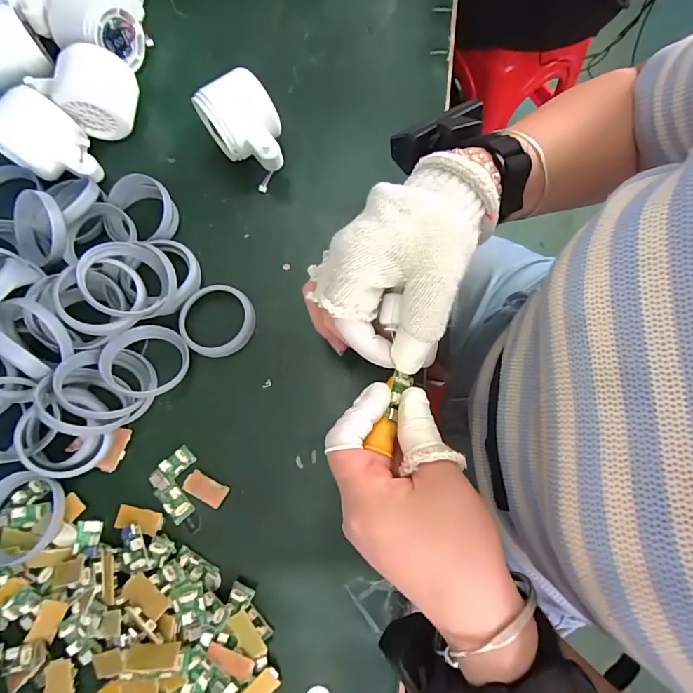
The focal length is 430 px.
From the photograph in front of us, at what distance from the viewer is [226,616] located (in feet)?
0.974

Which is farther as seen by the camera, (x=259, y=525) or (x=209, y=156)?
(x=209, y=156)

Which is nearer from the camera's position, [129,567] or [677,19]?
[129,567]

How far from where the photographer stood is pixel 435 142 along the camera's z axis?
0.287 metres

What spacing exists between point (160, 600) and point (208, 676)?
0.191 ft

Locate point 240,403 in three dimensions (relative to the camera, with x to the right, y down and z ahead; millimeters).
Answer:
(-80, 45, 343)

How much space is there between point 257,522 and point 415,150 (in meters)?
0.288

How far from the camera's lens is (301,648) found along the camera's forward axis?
11.65 inches

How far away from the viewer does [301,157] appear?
1.287 ft

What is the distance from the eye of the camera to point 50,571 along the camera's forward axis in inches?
12.78

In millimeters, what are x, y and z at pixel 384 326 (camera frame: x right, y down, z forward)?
(25, -12, 263)

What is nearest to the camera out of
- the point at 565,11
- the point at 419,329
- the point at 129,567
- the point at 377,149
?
the point at 419,329

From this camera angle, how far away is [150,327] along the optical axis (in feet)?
1.175

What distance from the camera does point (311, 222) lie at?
380 mm

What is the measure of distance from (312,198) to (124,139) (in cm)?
18.6

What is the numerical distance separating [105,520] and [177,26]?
46.7 centimetres

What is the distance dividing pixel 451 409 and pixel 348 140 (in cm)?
28.5

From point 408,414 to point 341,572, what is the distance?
13.9 cm

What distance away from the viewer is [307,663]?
0.295 m

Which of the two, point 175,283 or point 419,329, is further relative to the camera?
point 175,283

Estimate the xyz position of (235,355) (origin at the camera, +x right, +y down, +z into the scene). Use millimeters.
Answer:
(-87, 7, 354)

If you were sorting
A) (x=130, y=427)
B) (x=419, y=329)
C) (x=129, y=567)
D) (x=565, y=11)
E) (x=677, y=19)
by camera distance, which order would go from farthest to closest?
(x=677, y=19), (x=565, y=11), (x=130, y=427), (x=129, y=567), (x=419, y=329)

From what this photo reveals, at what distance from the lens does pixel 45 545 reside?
12.34 inches
